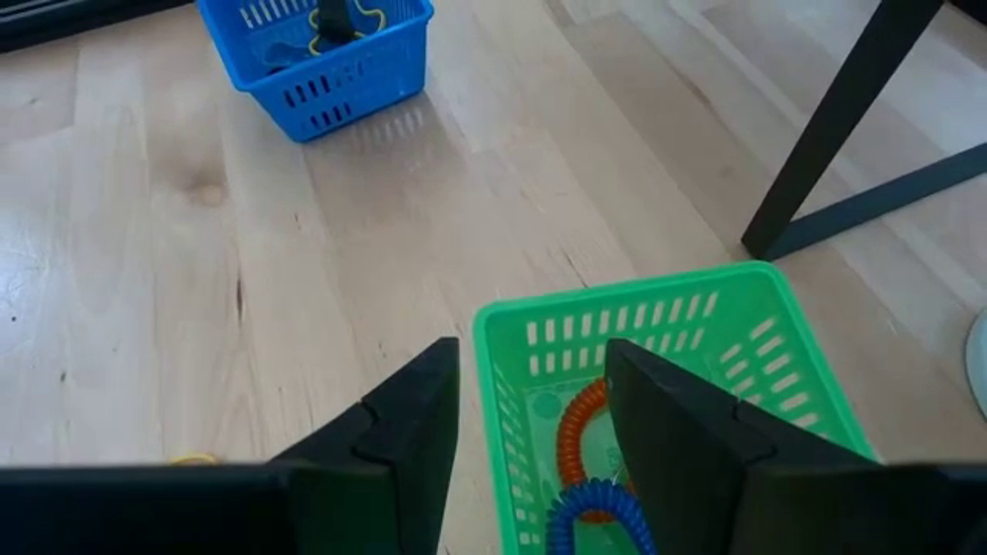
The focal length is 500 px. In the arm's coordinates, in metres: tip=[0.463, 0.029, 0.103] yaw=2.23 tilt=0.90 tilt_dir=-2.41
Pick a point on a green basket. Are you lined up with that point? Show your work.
Green basket: pixel (717, 318)
Going straight down, the gripper lands at: (544, 459)
Gap right in the picture ≈ 0.072 m
Gap up in the picture ≈ 0.047 m
Picture right, in the arm's axes = (cos(yaw), sin(yaw)) = (cos(2.23), sin(2.23)) = (-0.612, 0.790)
Picture up, in the arm's axes = (-sin(yaw), cos(yaw)) = (-0.790, -0.612)
Move = gap right × picture right + gap up × picture up = 0.072 × (-0.612, 0.790) + 0.047 × (-0.790, -0.612) = (-0.081, 0.028) m
Target = tip + move = (0.463, 0.029) + (-0.081, 0.028) = (0.382, 0.057) m
Distance to move = √((-0.081)² + 0.028²) = 0.086 m
Lined up (within 0.02 m)? 0.086 ≥ 0.02, so no
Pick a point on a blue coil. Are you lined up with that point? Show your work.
Blue coil: pixel (597, 494)
Going straight down, the gripper lands at: (544, 459)
Gap right in the picture ≈ 0.018 m
Gap up in the picture ≈ -0.016 m
Picture right, in the arm's axes = (cos(yaw), sin(yaw)) = (cos(2.23), sin(2.23)) = (-0.612, 0.790)
Picture up, in the arm's axes = (-sin(yaw), cos(yaw)) = (-0.790, -0.612)
Move = gap right × picture right + gap up × picture up = 0.018 × (-0.612, 0.790) + (-0.016) × (-0.790, -0.612) = (0.002, 0.024) m
Target = tip + move = (0.463, 0.029) + (0.002, 0.024) = (0.465, 0.053) m
Distance to move = √(0.002² + 0.024²) = 0.024 m
Lined up (within 0.02 m)? 0.024 ≥ 0.02, so no
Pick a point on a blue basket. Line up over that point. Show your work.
Blue basket: pixel (330, 87)
Going straight down, the gripper lands at: (544, 459)
Gap right in the picture ≈ -0.109 m
Gap up in the picture ≈ 0.194 m
Picture right, in the arm's axes = (cos(yaw), sin(yaw)) = (cos(2.23), sin(2.23)) = (-0.612, 0.790)
Picture up, in the arm's axes = (-sin(yaw), cos(yaw)) = (-0.790, -0.612)
Move = gap right × picture right + gap up × picture up = -0.109 × (-0.612, 0.790) + 0.194 × (-0.790, -0.612) = (-0.087, -0.205) m
Target = tip + move = (0.463, 0.029) + (-0.087, -0.205) = (0.376, -0.176) m
Distance to move = √((-0.087)² + (-0.205)²) = 0.223 m
Lined up before the move (within 0.02 m)? 0.223 ≥ 0.02, so no
